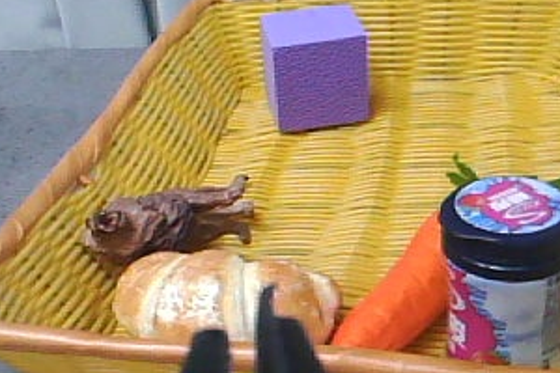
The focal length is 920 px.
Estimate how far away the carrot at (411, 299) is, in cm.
37.1
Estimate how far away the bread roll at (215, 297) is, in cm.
38.8
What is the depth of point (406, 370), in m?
0.30
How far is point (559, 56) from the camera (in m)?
0.61
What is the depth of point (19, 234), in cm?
41.4
